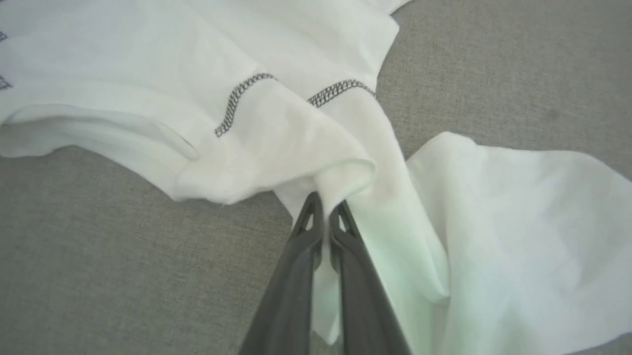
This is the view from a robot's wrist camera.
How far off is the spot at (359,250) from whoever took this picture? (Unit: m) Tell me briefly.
I'd say 0.075 m.
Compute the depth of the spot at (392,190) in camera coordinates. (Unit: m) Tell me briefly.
Close to 0.111 m.
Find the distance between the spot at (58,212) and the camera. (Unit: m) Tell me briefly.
I'd estimate 0.135 m.
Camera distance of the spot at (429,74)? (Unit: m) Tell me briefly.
That's 0.158 m.
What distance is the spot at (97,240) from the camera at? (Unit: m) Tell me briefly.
Close to 0.131 m.
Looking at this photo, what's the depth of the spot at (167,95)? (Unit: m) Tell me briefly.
I'd say 0.149 m.
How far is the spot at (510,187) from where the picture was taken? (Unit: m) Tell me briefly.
I'd estimate 0.134 m.
